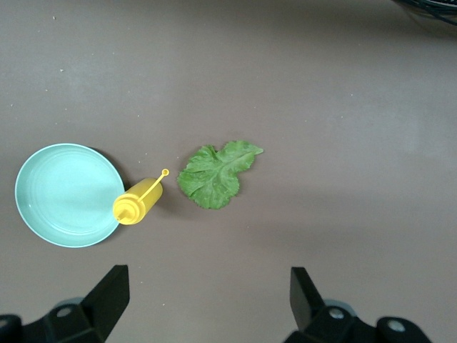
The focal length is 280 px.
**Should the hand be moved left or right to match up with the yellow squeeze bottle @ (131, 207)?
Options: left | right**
left

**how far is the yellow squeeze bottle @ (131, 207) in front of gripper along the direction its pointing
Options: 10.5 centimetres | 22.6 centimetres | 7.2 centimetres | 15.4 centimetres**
22.6 centimetres

